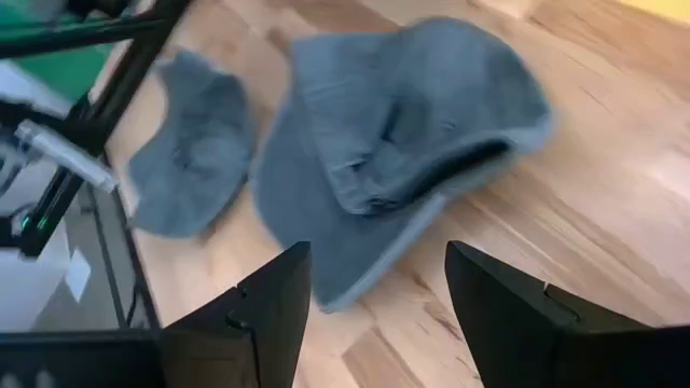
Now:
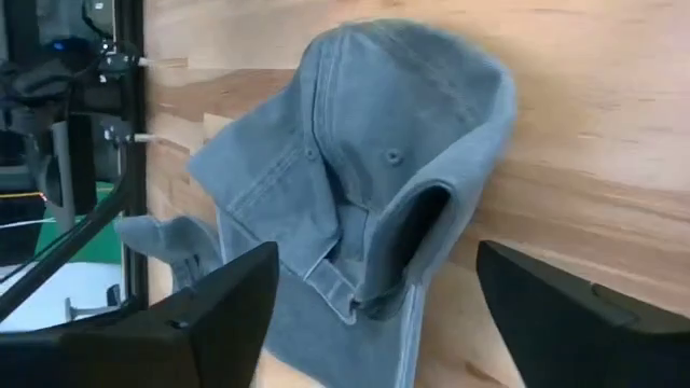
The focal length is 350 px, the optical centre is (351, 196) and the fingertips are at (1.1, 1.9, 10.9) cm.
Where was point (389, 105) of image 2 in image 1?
[466, 92]
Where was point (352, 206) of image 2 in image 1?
[390, 143]
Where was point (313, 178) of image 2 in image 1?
[377, 107]
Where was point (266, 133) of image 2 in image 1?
[356, 57]
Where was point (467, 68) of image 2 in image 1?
[530, 96]
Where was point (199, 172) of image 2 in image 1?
[299, 56]
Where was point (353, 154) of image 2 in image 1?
[420, 108]
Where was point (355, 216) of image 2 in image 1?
[388, 150]
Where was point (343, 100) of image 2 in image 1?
[439, 70]
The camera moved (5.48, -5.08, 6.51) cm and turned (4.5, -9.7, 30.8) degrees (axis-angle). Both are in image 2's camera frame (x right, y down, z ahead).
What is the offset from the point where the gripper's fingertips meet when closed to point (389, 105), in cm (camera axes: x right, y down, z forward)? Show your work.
In image 1: (466, 92)
Lens distortion: small
Corrected for the turn = (466, 92) rotated by (-4.5, 9.7, -30.8) degrees = (462, 54)
Parallax in x = 462 − 389 = 73 px
Pixels from centre = 462 − 351 = 111 px
Depth = (focal length × move right − pixels from centre × move ahead) ÷ parallax = (350 × 5.48 − 111 × 6.51) ÷ 73 = (1918 − 722.61) ÷ 73 = 1195.39 ÷ 73 = 16.4 cm
Right of the camera = (x − centre x) × depth ÷ focal length = (389 − 351) × 16.4 ÷ 350 = 1.8 cm
Down from the camera = (y − centre y) × depth ÷ focal length = (105 − 196) × 16.4 ÷ 350 = -4.3 cm
From the fingertips = (right, down, depth) − fingertips = (1.8, -4.3, 16.4) − (1.1, 1.9, 10.9) = (0.7, -6.2, 5.5) cm
Between the fingers? no
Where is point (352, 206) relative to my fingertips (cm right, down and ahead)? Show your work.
In image 1: (390, 143)
Lens distortion: small
Corrected for the turn = (390, 143) rotated by (-4.5, 9.7, -30.8) degrees = (422, 140)
Parallax in x = 422 − 352 = 70 px
Pixels from centre = 422 − 351 = 71 px
Depth = (focal length × move right − pixels from centre × move ahead) ÷ parallax = (350 × 5.48 − 71 × 6.51) ÷ 70 = (1918 − 462.21) ÷ 70 = 1455.79 ÷ 70 = 20.8 cm
Right of the camera = (x − centre x) × depth ÷ focal length = (352 − 351) × 20.8 ÷ 350 = 0.1 cm
Down from the camera = (y − centre y) × depth ÷ focal length = (206 − 196) × 20.8 ÷ 350 = 0.6 cm
From the fingertips = (right, down, depth) − fingertips = (0.1, 0.6, 20.8) − (1.1, 1.9, 10.9) = (-1.0, -1.3, 9.9) cm
Between the fingers? no
